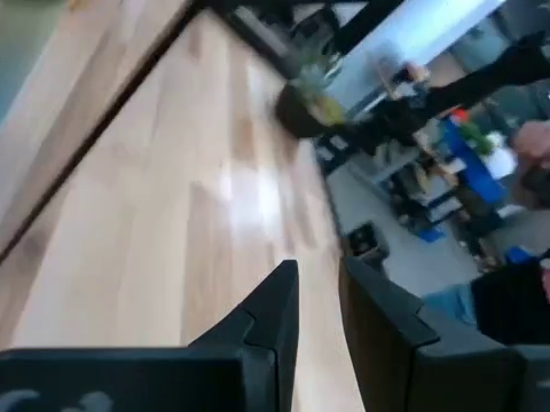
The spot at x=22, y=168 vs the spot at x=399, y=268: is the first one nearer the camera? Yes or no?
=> Yes.
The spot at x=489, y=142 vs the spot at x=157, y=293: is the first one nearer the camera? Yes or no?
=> No.
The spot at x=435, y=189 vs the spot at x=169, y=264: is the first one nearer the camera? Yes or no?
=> No.
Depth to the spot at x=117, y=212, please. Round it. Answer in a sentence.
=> It's roughly 25 centimetres from the lens.
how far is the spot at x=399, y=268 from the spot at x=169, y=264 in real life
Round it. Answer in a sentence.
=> The distance is about 289 centimetres.
